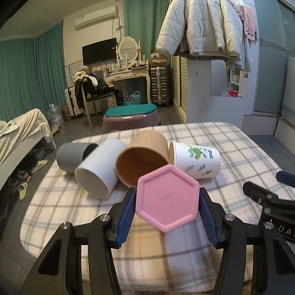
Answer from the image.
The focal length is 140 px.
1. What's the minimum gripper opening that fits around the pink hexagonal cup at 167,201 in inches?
1.8 inches
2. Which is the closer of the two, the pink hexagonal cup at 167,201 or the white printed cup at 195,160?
the pink hexagonal cup
